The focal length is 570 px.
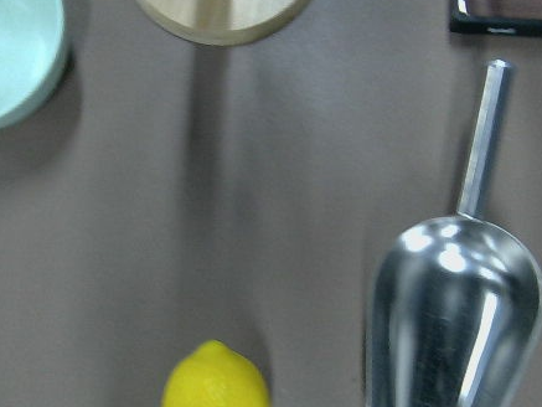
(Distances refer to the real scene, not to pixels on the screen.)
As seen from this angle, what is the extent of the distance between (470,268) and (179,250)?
0.608 feet

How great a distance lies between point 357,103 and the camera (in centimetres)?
40.4

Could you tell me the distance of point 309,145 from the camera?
1.312 ft

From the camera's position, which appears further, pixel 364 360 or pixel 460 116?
pixel 460 116

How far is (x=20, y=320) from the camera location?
38.1 centimetres

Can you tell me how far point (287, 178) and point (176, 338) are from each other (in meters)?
0.132

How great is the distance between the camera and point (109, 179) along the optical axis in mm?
399

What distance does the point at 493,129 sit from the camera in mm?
375

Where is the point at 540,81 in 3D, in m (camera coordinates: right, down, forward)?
(0.181, -0.082, 0.402)

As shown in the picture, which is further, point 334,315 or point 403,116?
point 403,116

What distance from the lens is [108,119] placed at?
406mm

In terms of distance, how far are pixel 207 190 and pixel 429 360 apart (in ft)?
0.588

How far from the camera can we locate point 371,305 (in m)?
0.370

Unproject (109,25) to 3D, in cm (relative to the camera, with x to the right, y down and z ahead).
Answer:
(-11.8, -13.0, 41.9)

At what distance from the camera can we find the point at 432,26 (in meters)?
0.412

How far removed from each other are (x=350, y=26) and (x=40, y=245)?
10.48 inches

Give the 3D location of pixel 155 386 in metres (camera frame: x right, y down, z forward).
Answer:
(-0.076, 0.121, 0.371)

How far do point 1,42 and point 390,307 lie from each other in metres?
0.325

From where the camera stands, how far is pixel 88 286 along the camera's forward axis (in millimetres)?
385

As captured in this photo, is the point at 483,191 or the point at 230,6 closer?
the point at 483,191

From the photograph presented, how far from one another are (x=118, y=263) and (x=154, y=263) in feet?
0.082
